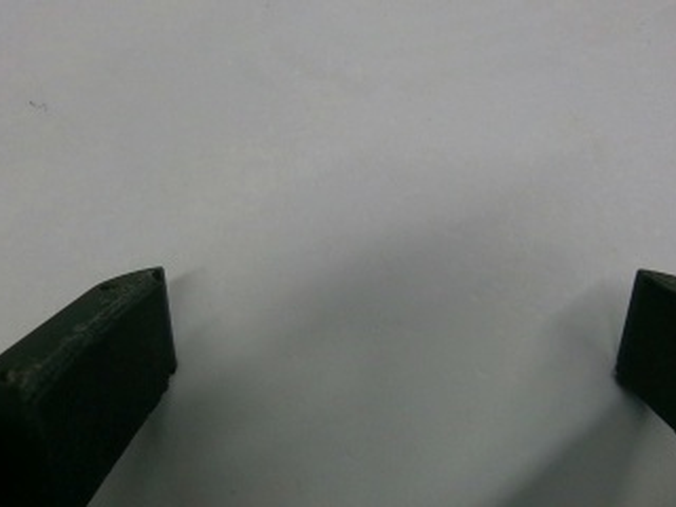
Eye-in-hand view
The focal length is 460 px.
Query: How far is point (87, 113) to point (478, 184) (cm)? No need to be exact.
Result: ~11 cm
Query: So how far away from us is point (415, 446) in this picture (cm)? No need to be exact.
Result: 9 cm from the camera.
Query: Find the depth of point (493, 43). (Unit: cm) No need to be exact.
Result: I'd say 14 cm.
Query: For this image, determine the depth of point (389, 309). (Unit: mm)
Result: 105 mm, roughly.
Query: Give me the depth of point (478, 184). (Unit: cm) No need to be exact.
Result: Point (478, 184) sits about 12 cm away.
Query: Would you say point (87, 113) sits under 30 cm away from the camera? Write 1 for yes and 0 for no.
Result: 1
